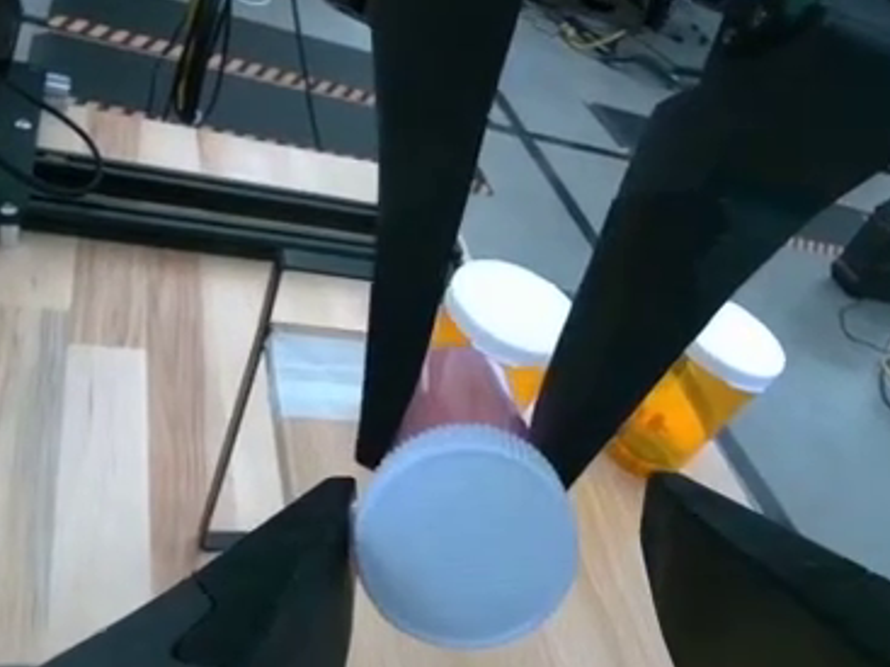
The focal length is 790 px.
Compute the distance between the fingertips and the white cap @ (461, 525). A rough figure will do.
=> It measures 2 cm.
